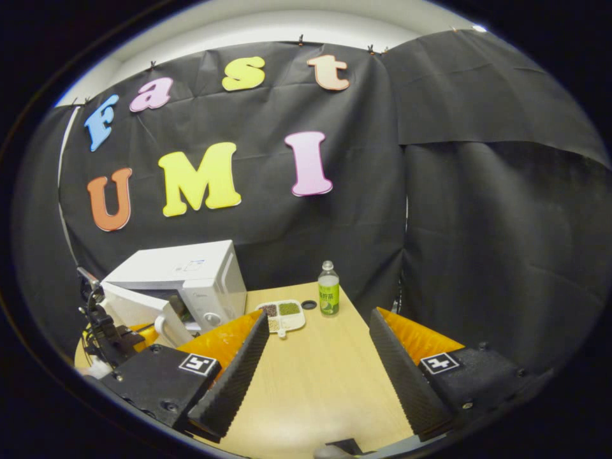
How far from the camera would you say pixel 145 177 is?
2.124 ft

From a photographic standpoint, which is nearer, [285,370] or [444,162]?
[285,370]

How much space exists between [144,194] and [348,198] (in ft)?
2.969

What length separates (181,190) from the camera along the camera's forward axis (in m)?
0.739

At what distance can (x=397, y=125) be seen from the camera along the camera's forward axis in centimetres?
75.1

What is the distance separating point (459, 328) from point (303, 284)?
0.747 meters

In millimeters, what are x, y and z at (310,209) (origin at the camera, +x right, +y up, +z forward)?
(17, 95, 843)

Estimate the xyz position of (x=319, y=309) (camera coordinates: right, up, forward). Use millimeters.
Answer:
(44, -311, 646)

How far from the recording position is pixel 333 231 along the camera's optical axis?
88.3 centimetres

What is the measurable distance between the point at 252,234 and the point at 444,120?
92.7 centimetres

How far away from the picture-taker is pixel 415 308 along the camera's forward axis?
0.889 meters

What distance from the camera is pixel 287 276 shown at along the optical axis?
90.8 cm

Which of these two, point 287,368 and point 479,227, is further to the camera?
point 479,227

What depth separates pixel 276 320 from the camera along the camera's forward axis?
1.924ft

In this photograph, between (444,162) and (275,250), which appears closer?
(444,162)

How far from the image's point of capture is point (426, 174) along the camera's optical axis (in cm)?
70.1

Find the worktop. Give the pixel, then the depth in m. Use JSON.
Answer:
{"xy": [310, 382], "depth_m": 0.349}

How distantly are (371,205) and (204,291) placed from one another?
0.750 m
